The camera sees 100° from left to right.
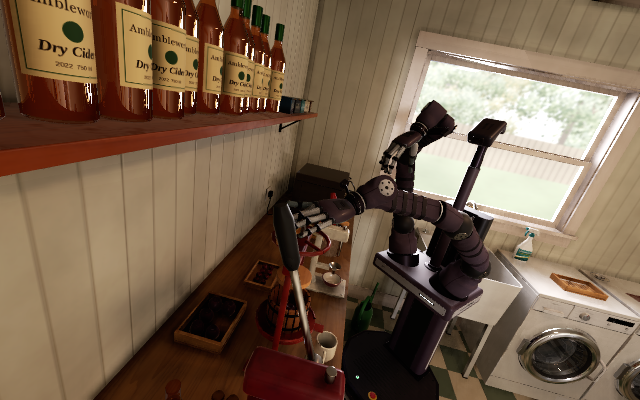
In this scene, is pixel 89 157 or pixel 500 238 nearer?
pixel 89 157

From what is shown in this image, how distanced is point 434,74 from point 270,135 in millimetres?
2794

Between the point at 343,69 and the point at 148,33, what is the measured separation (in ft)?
5.86

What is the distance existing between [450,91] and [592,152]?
5.886 feet

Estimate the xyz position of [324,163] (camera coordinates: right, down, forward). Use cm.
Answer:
(3.7, -30.0, 221.0)

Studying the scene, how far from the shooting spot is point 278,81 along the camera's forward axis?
0.99 meters

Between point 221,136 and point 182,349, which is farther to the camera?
point 221,136

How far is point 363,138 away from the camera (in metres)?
2.10

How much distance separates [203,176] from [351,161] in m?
1.43

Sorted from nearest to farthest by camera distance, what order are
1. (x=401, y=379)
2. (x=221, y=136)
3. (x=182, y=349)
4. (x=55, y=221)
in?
(x=55, y=221), (x=182, y=349), (x=221, y=136), (x=401, y=379)

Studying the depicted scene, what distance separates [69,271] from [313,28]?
1.97 metres

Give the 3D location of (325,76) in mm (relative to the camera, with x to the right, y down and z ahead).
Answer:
(41, -918, 1998)

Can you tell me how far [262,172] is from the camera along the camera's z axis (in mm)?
1536

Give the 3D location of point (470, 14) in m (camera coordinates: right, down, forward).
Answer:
(0.978, -1.205, 1.747)

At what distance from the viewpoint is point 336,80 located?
2.00m

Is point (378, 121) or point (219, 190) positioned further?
point (378, 121)

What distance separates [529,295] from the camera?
5.716 feet

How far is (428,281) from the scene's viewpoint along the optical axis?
127.3 cm

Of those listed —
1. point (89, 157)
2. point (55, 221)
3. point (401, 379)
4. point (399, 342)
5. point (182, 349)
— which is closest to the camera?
point (89, 157)

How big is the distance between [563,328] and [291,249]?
221.7 centimetres

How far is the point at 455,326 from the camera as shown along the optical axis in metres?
2.49

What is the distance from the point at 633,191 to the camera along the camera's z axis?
1932 millimetres

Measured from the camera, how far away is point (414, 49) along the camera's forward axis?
6.093 ft
